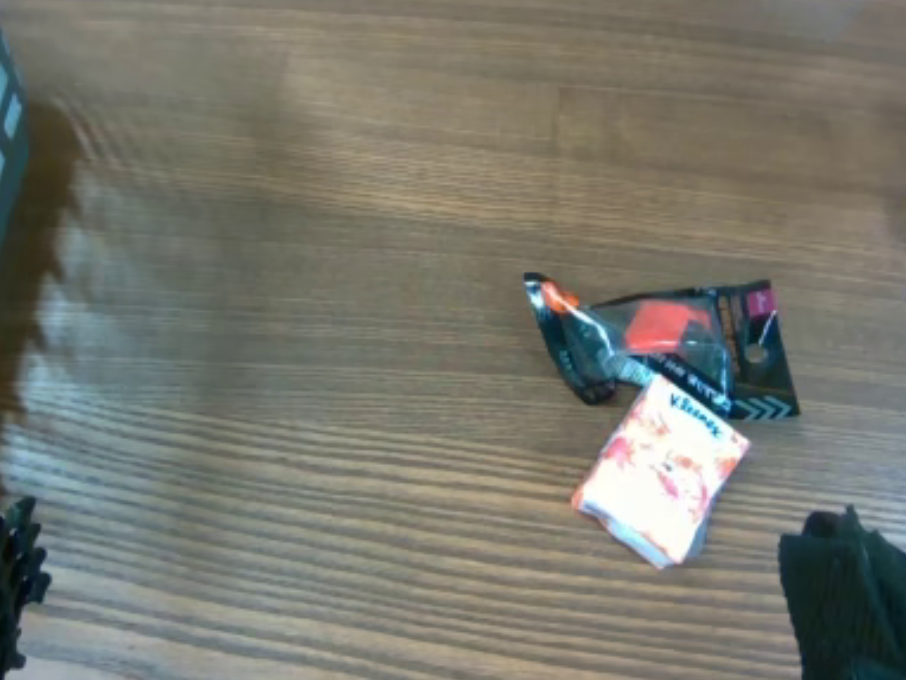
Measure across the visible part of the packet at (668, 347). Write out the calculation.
Real size ~ 12.5 cm
Opposite edges: (546, 342), (783, 352)
Size in the image = sqrt((783 - 546)**2 + (352 - 342)**2) = 237 px
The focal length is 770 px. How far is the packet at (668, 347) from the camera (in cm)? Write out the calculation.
Depth = focal length * real size / size in the image = 770 * 12.5 / 237 = 40.6 cm
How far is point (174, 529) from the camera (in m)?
0.352
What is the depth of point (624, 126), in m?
0.459
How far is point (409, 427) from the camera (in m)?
0.379
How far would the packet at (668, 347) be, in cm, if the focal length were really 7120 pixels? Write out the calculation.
Depth = focal length * real size / size in the image = 7120 * 12.5 / 237 = 375.5 cm
